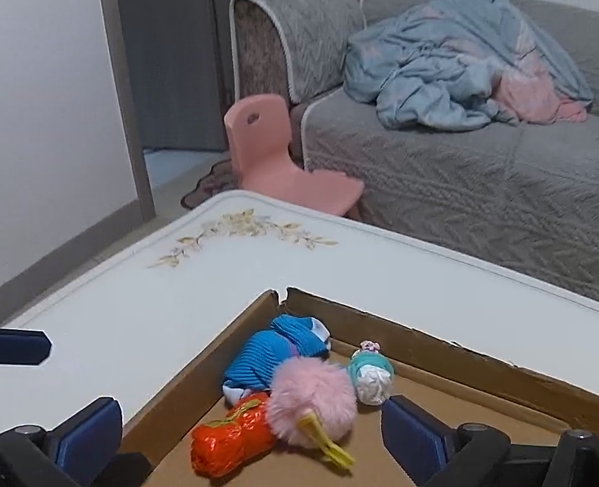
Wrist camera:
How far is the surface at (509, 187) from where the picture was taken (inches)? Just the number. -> 42.8
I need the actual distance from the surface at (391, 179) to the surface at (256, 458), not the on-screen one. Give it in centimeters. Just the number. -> 103.1
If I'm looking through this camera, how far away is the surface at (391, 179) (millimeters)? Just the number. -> 1257
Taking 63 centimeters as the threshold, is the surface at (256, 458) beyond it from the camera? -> nope
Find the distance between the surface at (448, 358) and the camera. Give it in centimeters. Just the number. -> 36.0
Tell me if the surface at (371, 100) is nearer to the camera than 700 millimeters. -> nope
